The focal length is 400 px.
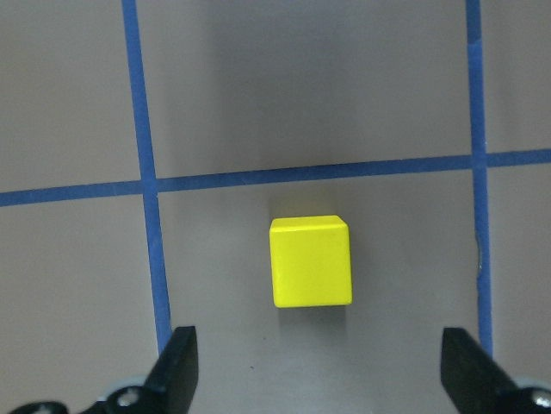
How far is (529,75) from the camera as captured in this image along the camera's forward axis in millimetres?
284

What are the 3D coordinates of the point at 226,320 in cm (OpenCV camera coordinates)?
(-4.3, 8.8, 31.1)

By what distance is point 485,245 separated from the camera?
0.298m

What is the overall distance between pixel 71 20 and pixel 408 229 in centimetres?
28.7

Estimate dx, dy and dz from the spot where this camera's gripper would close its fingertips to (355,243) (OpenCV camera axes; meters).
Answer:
(0.043, -0.011, 0.142)

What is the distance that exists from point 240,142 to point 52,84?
143 mm

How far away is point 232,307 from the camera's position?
0.309 m

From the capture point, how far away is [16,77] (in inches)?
11.46

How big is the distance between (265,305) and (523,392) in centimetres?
22.1

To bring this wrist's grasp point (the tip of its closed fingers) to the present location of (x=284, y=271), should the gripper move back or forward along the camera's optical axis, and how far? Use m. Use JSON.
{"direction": "forward", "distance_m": 0.091}

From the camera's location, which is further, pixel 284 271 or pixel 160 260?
pixel 160 260

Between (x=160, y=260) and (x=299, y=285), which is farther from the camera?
(x=160, y=260)

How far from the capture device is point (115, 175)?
299mm

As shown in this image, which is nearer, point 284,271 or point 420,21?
point 284,271

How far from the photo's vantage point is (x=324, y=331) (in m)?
0.310

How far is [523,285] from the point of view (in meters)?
0.301

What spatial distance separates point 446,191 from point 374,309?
10.3 cm

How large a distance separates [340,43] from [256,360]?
0.245m

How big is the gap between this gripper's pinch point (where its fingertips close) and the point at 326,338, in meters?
0.166

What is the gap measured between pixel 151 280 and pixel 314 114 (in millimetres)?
175

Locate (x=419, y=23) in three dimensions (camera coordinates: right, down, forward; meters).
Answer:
(0.096, -0.127, 0.281)

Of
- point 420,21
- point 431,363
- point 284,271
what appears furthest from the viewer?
point 431,363

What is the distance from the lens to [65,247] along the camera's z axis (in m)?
0.305

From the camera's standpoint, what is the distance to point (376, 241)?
0.986 feet

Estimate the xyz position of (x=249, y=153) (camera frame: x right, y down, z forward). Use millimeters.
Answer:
(-25, -39, 295)

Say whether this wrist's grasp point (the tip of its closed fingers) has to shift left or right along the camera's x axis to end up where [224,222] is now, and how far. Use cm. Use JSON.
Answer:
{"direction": "left", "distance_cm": 5.5}

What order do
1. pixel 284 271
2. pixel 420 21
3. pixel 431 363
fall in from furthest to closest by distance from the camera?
pixel 431 363 > pixel 420 21 > pixel 284 271
